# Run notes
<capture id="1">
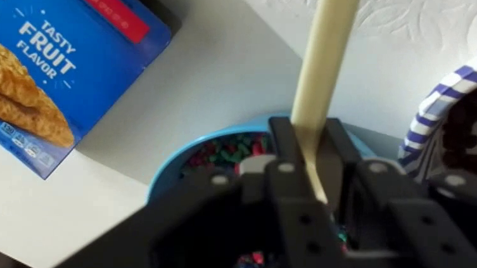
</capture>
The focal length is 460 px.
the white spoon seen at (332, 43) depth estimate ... 5.4 inches
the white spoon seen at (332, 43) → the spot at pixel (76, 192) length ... 12.8 inches
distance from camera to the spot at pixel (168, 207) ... 4.3 inches
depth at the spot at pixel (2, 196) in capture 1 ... 17.1 inches
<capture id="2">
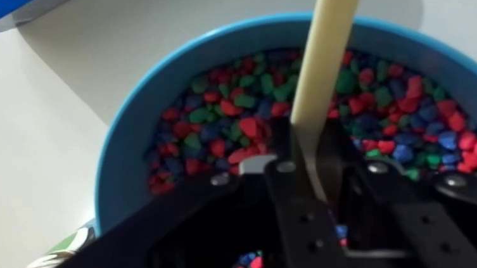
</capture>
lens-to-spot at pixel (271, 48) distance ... 7.2 inches
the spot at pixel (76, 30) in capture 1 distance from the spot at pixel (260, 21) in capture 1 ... 4.3 inches
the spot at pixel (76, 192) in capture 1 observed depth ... 15.9 inches
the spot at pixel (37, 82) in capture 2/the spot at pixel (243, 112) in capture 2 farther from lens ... the spot at pixel (37, 82) in capture 2
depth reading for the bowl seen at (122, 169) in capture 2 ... 7.8 inches
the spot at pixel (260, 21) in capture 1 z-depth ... 10.8 inches
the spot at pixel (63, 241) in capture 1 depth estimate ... 17.7 inches
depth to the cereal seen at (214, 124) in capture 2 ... 7.8 inches
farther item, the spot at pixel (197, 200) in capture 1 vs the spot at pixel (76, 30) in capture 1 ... the spot at pixel (76, 30) in capture 1
